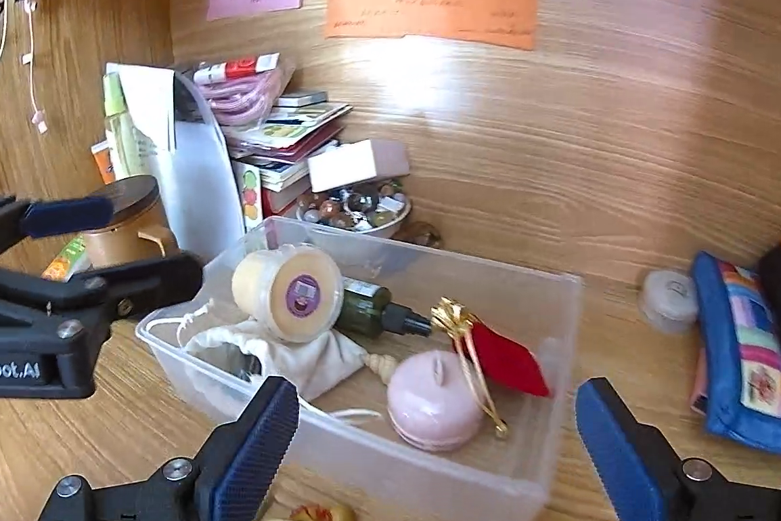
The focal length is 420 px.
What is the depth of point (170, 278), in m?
0.12
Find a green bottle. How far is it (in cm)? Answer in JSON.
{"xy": [367, 310], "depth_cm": 30.4}
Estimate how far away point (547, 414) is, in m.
0.27
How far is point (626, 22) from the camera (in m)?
0.27
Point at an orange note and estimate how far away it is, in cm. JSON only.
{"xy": [495, 11], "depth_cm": 30.5}
